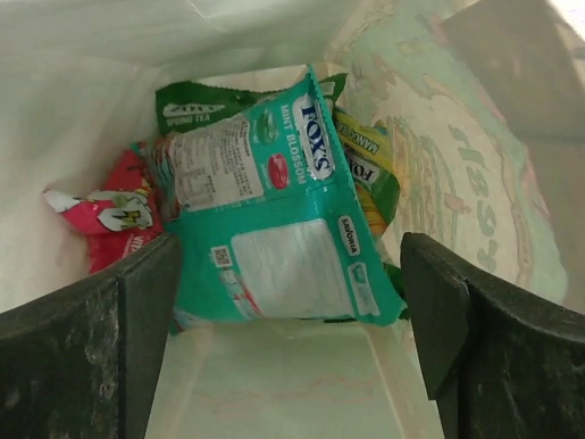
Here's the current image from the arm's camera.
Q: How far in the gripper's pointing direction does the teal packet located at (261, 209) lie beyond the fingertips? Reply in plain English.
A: 0.059 metres forward.
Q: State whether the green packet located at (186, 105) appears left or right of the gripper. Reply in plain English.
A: left
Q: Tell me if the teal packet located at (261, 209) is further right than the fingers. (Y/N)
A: N
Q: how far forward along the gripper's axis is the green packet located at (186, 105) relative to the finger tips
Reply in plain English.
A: The green packet located at (186, 105) is 0.155 metres ahead.
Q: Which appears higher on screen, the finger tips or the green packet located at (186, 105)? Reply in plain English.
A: The green packet located at (186, 105) is higher in the 2D image.
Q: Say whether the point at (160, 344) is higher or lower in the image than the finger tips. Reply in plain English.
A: In the image, the point at (160, 344) appears lower than the finger tips.
